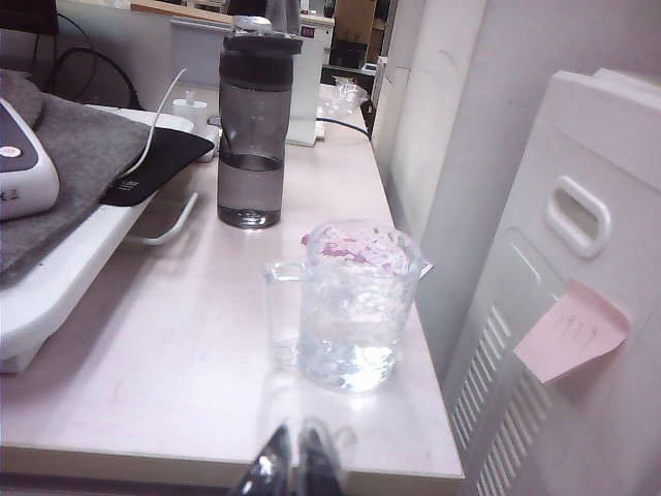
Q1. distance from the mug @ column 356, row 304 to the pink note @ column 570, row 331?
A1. 6.8 inches

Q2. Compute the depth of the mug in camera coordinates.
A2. 11.3 inches

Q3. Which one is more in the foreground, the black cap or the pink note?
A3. The pink note

